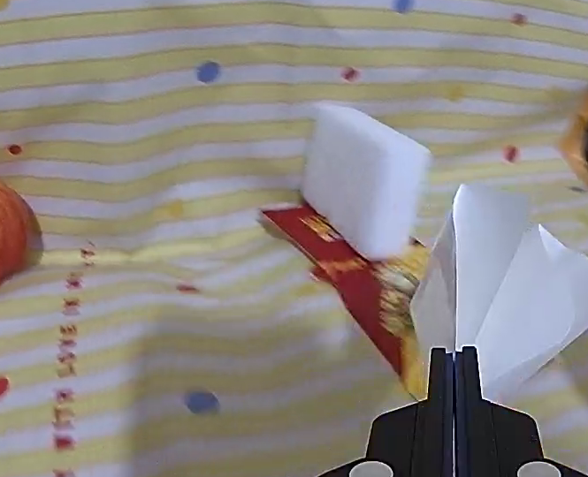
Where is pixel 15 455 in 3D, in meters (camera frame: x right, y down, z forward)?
(-0.133, 0.094, 0.212)

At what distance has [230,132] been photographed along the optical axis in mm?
358

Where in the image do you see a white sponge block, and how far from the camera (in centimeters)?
(366, 187), 31.2 centimeters

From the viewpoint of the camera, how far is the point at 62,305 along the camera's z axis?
295 millimetres

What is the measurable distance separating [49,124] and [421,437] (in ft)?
0.999

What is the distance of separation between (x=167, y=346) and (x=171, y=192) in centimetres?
13.4

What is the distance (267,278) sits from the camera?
31.7 centimetres

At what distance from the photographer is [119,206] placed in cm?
35.4

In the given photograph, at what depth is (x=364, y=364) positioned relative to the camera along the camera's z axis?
0.254 meters

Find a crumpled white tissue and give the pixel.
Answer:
[507,293]

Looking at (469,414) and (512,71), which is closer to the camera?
(469,414)

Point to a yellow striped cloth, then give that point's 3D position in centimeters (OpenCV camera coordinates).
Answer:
[233,2], at (-4.2, -13.7, 30.2)

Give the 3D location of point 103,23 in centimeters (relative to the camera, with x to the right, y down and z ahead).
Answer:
(-11.6, -11.9, 28.5)

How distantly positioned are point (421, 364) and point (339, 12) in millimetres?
221

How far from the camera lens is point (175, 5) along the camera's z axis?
292 mm

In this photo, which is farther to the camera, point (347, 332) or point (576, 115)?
point (576, 115)

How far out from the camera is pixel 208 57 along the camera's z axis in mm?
320

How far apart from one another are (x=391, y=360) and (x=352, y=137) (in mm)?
140

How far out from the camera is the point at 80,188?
343 millimetres

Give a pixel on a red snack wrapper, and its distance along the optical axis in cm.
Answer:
(357, 284), 29.7 cm

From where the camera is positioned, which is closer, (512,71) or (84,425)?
(84,425)
